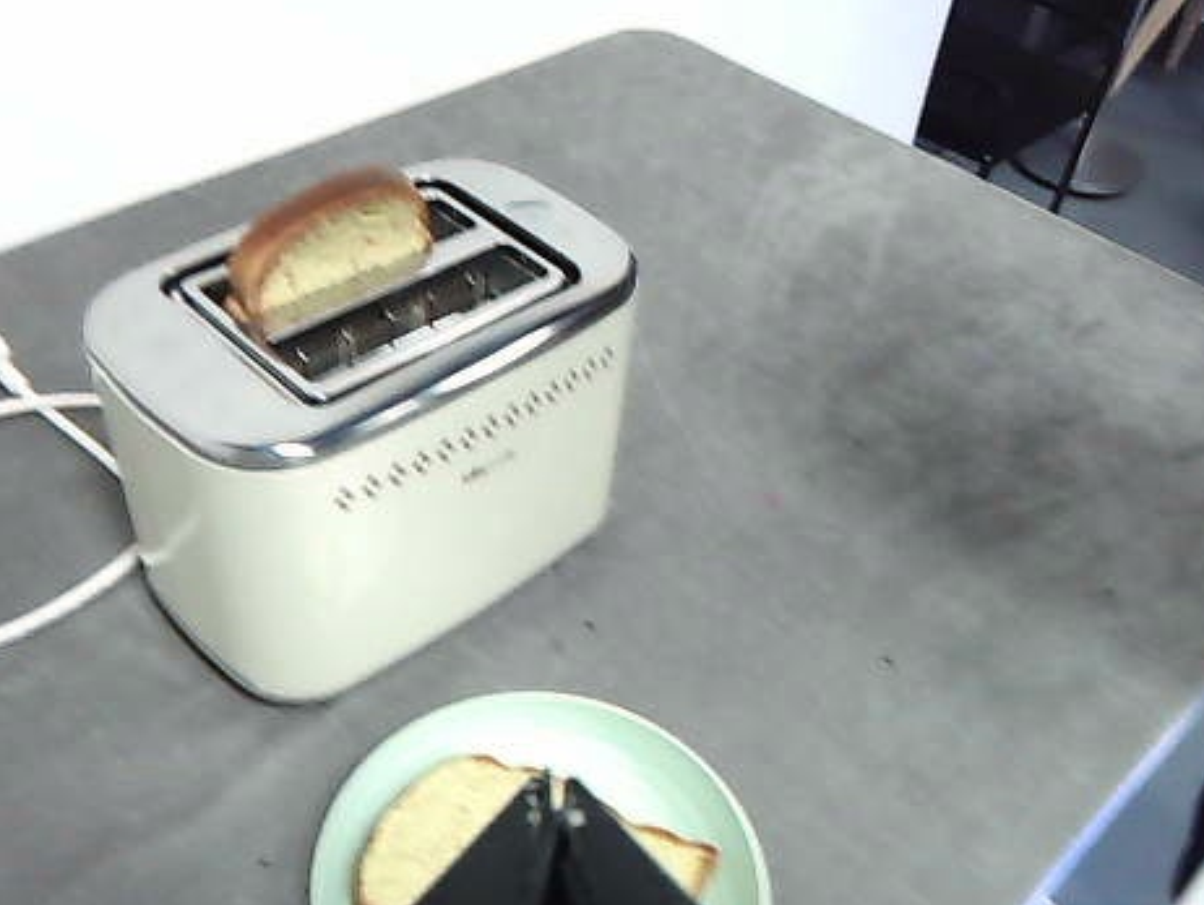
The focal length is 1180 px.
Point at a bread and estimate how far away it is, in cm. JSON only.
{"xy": [353, 236], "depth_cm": 52.1}
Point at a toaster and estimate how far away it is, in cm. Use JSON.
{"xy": [345, 478], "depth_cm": 48.9}
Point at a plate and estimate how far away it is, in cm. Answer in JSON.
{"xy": [629, 760], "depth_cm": 58.3}
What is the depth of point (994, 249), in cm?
93.5
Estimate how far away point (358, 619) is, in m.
0.556
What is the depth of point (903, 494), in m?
0.735
